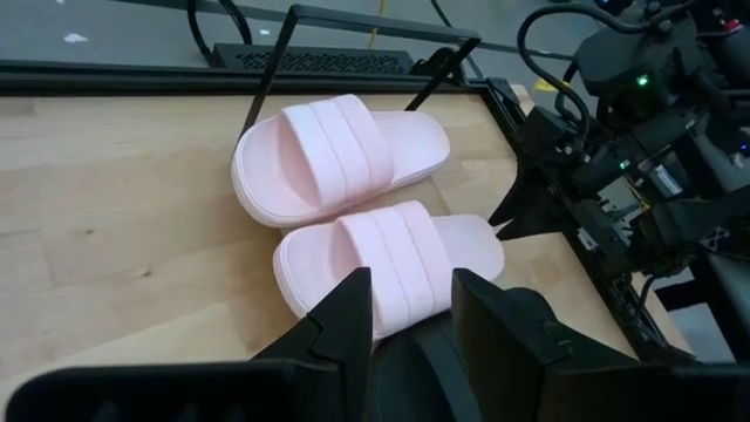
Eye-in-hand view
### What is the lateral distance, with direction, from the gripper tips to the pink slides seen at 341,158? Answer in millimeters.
40 left

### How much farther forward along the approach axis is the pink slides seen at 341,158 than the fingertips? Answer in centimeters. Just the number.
20.8

